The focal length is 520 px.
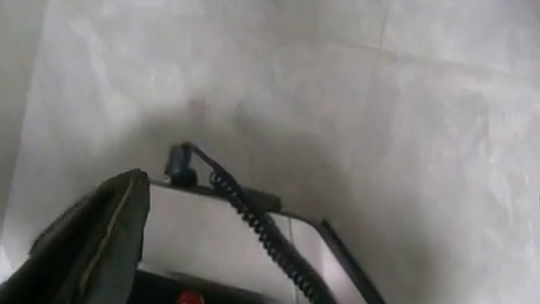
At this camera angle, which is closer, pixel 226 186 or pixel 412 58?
pixel 226 186

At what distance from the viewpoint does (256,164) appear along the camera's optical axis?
2.582 ft

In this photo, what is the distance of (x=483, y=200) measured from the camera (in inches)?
27.49

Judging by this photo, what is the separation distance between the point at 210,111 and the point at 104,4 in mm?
253

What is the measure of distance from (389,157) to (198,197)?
311 mm

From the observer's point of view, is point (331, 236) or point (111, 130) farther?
point (111, 130)

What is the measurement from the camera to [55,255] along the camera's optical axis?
0.09 meters

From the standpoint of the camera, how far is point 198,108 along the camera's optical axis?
821mm

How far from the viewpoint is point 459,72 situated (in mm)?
725

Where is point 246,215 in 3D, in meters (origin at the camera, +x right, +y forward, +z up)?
(-0.022, 0.524, -0.063)

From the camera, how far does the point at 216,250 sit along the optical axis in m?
0.54

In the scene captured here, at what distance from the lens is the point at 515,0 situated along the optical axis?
2.352 feet

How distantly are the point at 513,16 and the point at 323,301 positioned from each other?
1.596 ft

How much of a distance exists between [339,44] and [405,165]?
20.2 cm

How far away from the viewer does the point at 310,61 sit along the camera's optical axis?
2.572 feet

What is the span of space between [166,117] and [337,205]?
0.30 metres

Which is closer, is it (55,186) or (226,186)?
(226,186)

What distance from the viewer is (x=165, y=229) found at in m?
0.56

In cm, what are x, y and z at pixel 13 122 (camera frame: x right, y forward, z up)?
(-40.2, 86.4, 4.5)

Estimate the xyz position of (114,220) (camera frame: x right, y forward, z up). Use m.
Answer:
(-0.030, 0.102, -0.013)

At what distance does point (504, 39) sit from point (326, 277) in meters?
0.44
